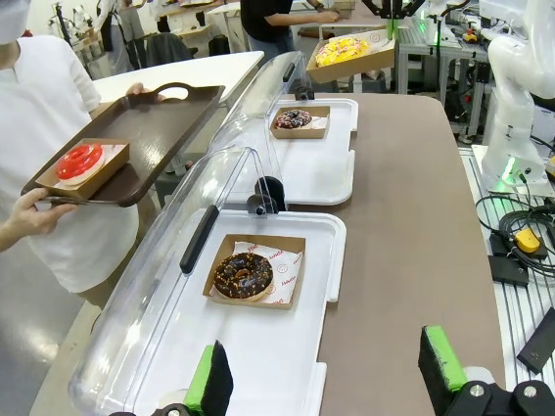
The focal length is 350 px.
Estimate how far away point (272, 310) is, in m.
0.52
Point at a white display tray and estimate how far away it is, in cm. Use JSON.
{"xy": [271, 345], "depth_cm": 48.0}
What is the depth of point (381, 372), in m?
0.45
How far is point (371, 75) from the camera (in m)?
2.45
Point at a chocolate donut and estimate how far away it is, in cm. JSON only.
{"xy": [244, 276], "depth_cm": 54.7}
